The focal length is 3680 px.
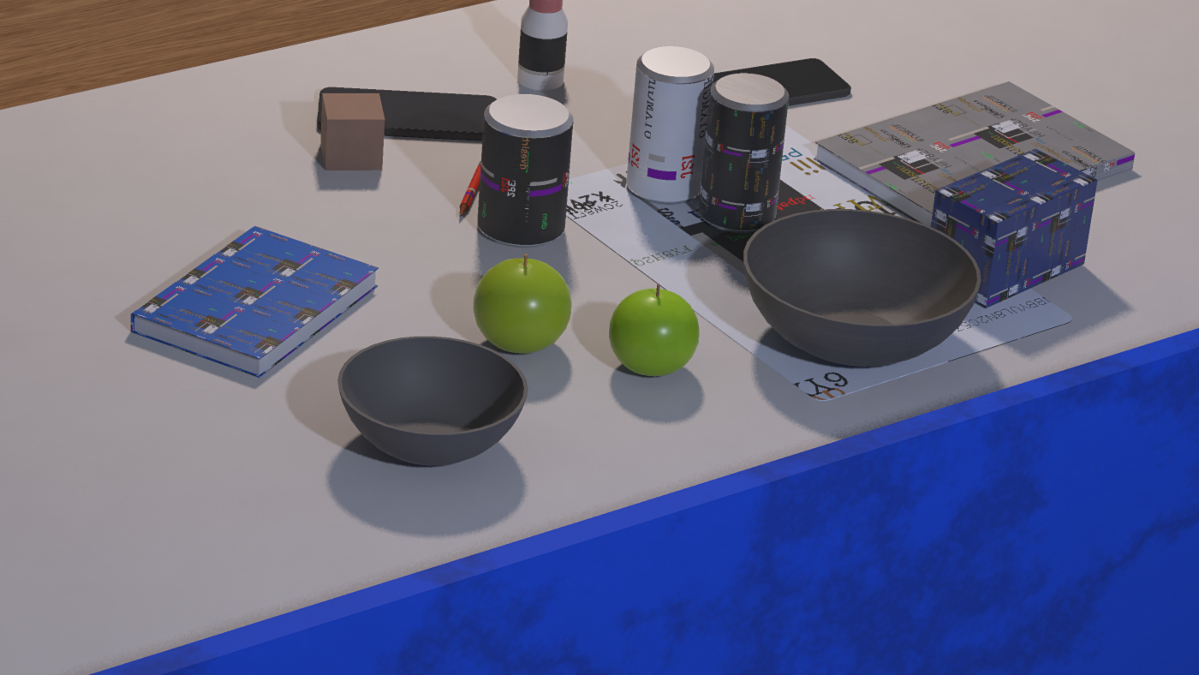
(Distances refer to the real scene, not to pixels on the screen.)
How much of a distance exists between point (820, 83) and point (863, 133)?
0.388 feet

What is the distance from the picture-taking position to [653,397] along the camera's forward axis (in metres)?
2.878

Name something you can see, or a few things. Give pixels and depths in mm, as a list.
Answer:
- book (254, 301): 2927 mm
- bowl (860, 284): 3026 mm

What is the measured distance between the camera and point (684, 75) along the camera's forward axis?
309.4cm

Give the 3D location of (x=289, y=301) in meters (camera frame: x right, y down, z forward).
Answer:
(-0.246, -0.028, 2.930)

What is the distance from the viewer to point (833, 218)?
302.4cm

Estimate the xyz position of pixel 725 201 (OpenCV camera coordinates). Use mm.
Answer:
(106, -114, 3101)

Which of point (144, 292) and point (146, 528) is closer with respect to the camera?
point (146, 528)

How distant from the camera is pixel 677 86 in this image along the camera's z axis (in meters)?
3.091

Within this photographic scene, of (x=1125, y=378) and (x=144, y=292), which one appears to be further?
(x=144, y=292)

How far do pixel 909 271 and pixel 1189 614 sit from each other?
43.7cm

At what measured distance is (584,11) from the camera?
11.403ft

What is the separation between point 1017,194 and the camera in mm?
3038

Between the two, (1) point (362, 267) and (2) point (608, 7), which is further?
(2) point (608, 7)

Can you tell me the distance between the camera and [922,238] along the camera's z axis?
3013 millimetres

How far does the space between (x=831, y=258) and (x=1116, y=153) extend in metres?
0.366

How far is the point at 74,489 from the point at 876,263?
0.715 meters

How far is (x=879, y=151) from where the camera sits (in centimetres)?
323.1
